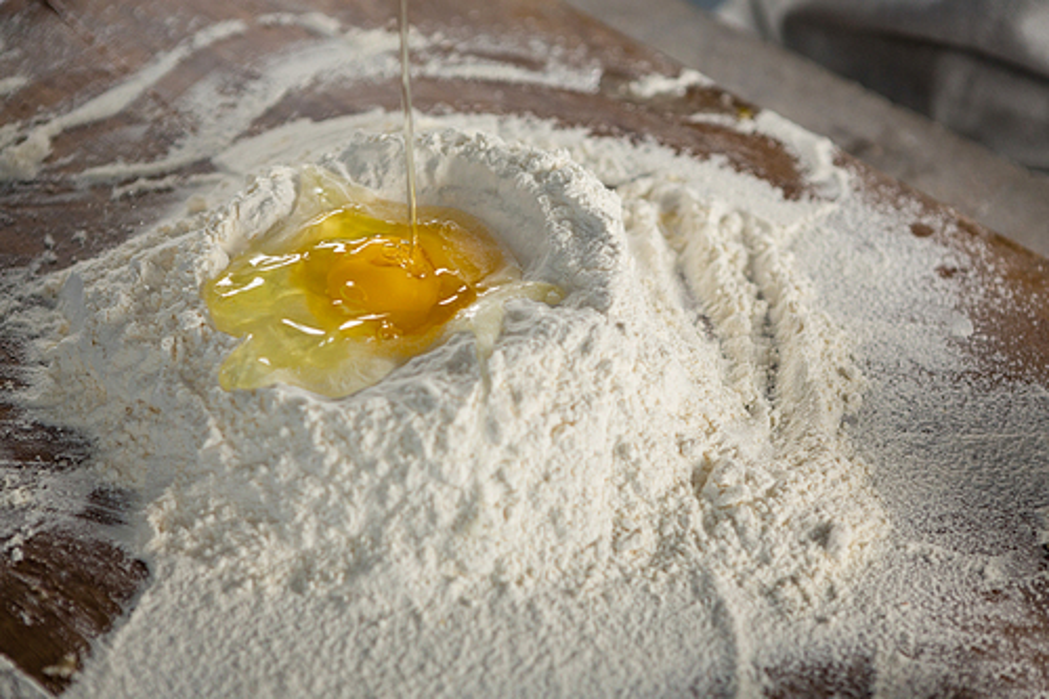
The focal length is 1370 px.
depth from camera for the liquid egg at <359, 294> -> 416 mm
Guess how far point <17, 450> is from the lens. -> 432 mm
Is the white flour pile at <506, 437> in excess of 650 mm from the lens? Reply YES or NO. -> NO
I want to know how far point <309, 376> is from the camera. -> 402 mm
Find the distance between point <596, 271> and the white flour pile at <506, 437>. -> 63 mm
